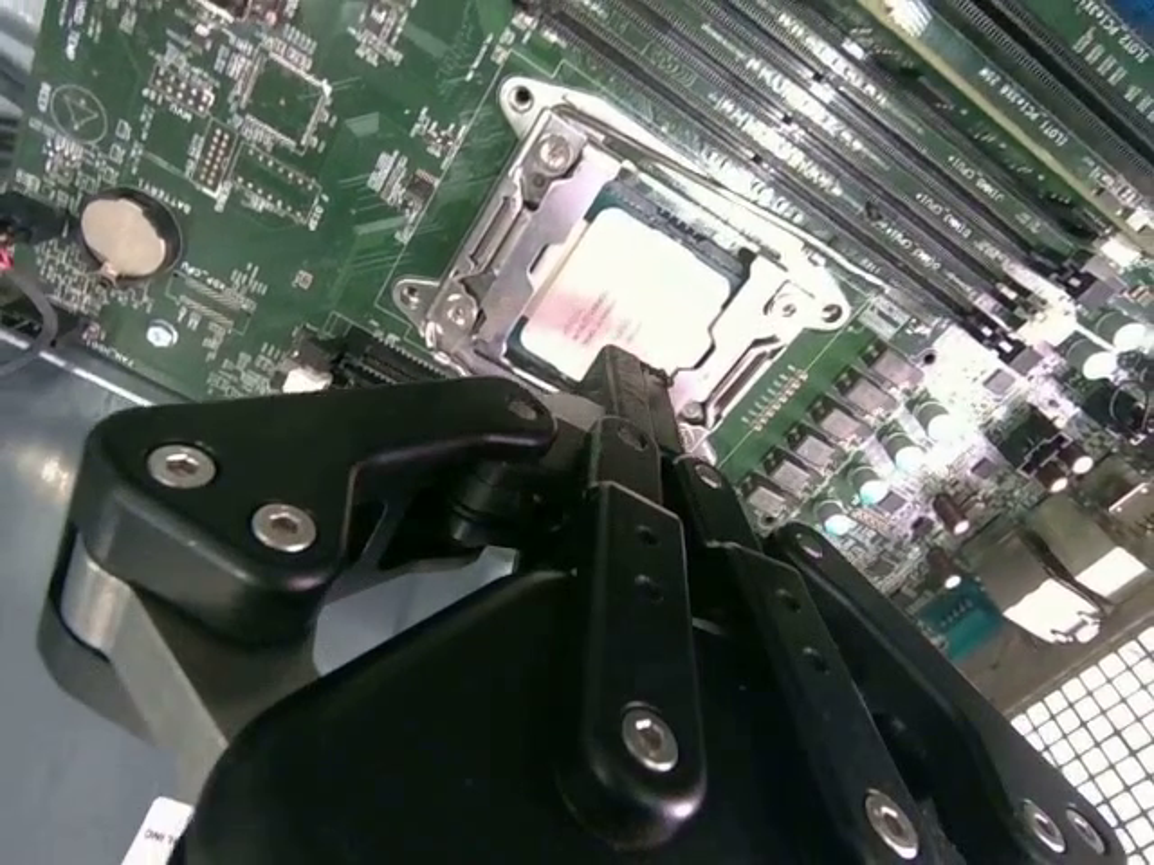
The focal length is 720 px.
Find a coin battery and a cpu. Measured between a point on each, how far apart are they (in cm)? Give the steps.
Coin battery: at (132, 233), depth ≈ 17.4 cm
Cpu: at (621, 296), depth ≈ 17.9 cm
Gap in the image plane ≈ 12.2 cm
Depth gap = 17.9 - 17.4 = 0.5 cm
Total distance = sqrt(gap in the image plane^2 + depth gap^2) = sqrt(12.2^2 + 0.5^2) = 12.2 cm
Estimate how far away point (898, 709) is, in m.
0.096
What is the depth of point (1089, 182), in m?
0.171
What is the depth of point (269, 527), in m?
0.071
